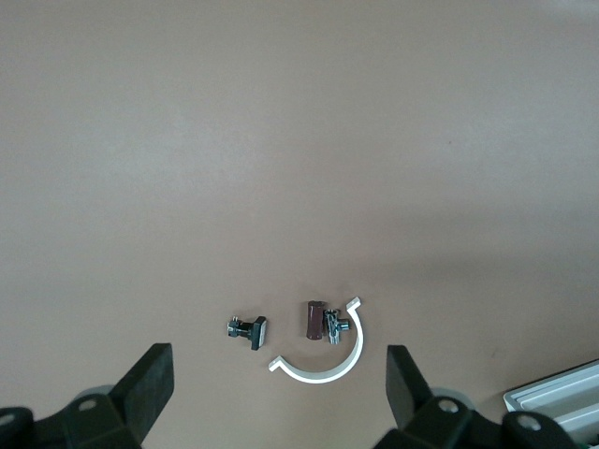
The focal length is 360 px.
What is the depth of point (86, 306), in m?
0.641
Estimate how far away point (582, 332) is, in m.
0.642
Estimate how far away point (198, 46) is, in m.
0.583
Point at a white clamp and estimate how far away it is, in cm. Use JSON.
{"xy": [304, 376], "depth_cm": 63.8}
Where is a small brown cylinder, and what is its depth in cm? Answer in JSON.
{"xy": [314, 306], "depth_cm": 61.5}
